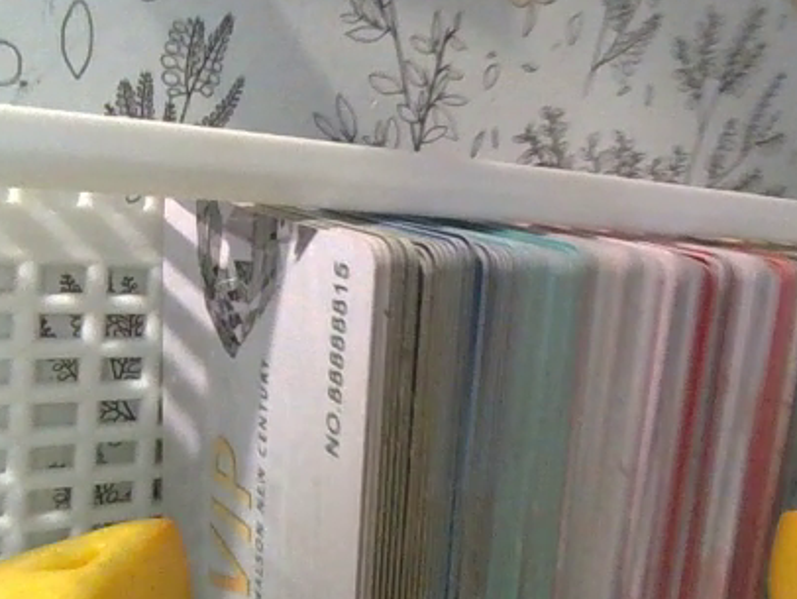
Query: Counting pixel columns from the left edge, does the VIP card seen at (260, 519) sit in a lower-numbered column than the credit cards seen at (623, 478)?
Result: yes
Query: Would the VIP card seen at (260, 519) be left of centre in a horizontally flipped copy of this image?
Result: no
